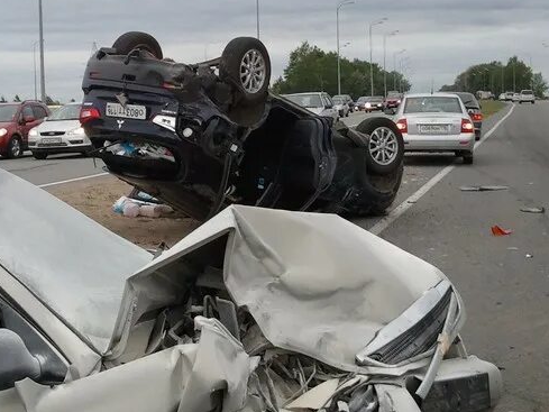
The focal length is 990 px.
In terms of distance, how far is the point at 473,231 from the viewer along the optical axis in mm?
12155

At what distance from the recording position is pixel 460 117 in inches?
877

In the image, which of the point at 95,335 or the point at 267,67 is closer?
the point at 95,335

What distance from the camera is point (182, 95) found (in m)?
9.66

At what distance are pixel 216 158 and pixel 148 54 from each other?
136cm

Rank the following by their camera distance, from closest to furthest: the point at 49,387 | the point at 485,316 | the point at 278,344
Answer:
the point at 49,387, the point at 278,344, the point at 485,316

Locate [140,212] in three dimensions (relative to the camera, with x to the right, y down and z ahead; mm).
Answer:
(-1790, 89, 13165)

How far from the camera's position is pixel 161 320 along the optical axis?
11.7 feet

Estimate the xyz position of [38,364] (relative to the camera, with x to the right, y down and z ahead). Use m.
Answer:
(-0.69, 0.46, 2.88)

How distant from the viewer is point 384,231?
39.6 feet

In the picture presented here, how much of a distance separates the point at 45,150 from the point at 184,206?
19.9m

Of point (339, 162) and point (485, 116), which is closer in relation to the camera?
point (339, 162)

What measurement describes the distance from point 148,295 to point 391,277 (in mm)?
1003

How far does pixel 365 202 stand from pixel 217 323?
985 centimetres

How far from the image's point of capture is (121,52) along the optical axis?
1032 cm

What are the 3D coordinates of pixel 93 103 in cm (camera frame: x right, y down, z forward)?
(-183, -103, 988)

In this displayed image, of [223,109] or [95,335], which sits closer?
[95,335]

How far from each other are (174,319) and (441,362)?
3.31ft

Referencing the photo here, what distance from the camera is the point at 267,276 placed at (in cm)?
372

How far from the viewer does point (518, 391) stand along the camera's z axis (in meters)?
5.88

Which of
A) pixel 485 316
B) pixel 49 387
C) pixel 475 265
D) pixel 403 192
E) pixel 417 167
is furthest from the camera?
pixel 417 167

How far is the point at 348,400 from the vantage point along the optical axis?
3287 mm

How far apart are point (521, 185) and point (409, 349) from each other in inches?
578
